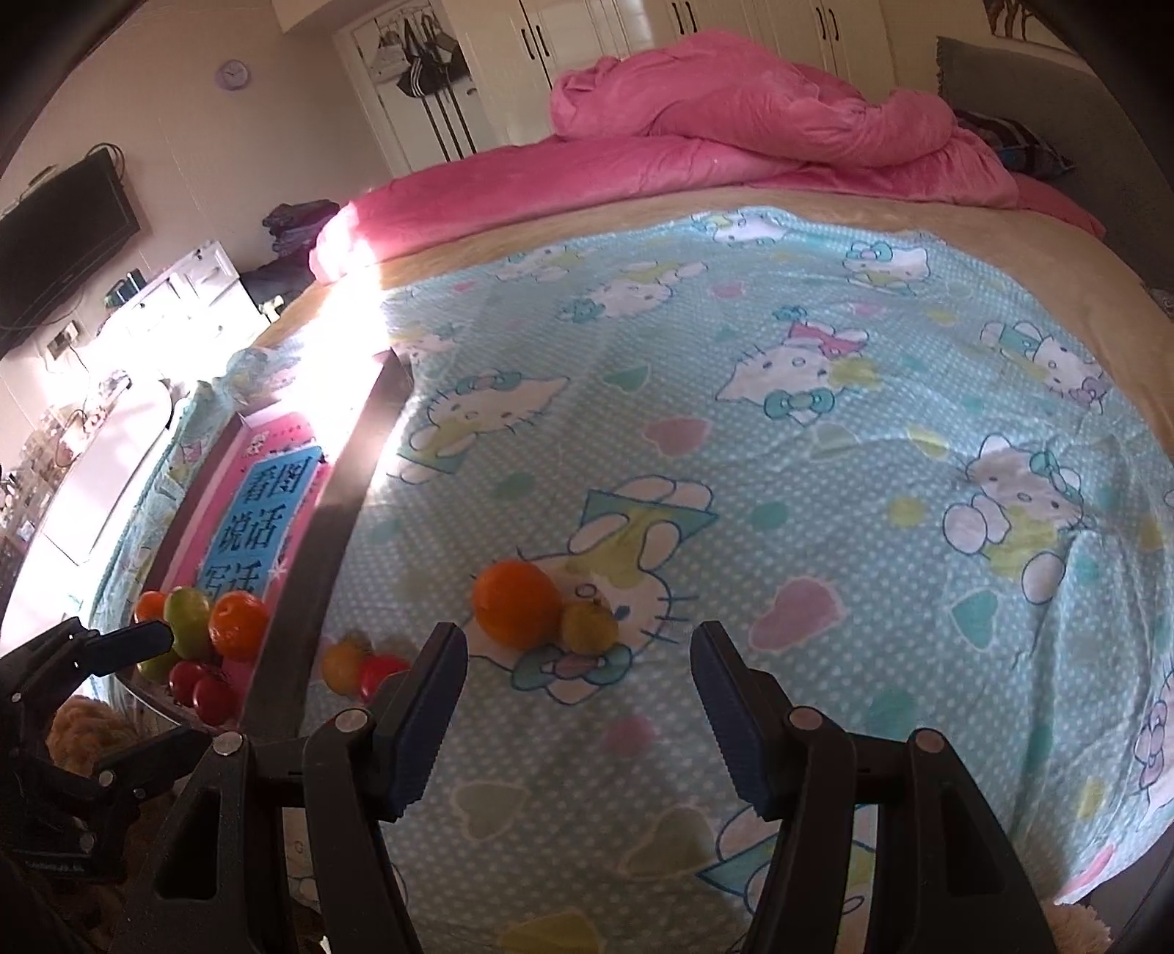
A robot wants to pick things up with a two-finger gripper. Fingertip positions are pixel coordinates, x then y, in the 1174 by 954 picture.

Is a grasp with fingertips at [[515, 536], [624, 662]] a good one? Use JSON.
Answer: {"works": false, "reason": "slips"}

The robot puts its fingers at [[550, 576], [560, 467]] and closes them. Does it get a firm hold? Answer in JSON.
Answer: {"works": false, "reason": "finger_hits_object"}

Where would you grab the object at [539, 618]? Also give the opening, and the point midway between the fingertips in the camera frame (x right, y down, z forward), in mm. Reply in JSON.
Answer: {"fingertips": [[533, 671], [544, 564]], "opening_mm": 50, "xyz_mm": [-18, 42, 184]}

